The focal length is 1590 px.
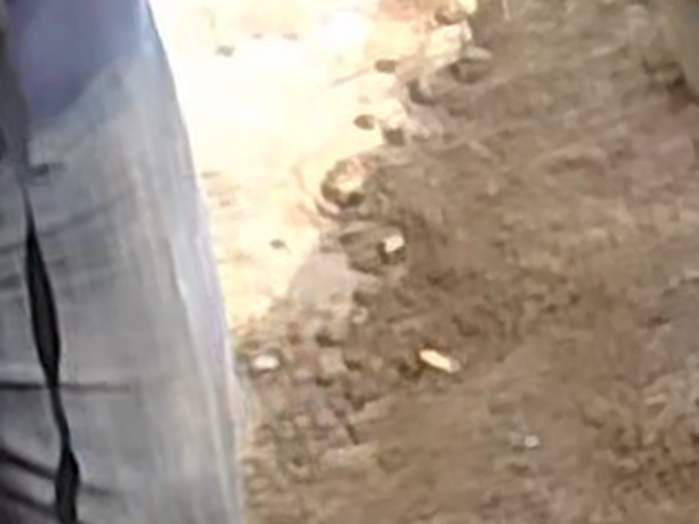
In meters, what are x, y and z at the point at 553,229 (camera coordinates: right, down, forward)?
(0.214, -0.034, 1.667)

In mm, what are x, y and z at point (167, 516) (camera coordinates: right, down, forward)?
(-87, 125, 808)

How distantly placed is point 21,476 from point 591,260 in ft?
3.045

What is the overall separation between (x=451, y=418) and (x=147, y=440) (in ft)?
2.577

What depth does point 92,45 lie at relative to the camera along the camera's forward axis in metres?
0.672

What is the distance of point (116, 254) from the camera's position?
0.731 metres

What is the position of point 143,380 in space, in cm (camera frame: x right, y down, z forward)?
(-9.4, 5.5, 76.9)

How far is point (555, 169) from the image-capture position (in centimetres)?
176.7

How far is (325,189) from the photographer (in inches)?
74.93

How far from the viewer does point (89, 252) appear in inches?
28.34

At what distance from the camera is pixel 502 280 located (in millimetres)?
1651

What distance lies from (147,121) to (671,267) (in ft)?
3.029

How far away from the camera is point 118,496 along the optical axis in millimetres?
793

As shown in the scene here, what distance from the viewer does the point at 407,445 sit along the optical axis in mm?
1543

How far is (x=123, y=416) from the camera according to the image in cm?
77.2
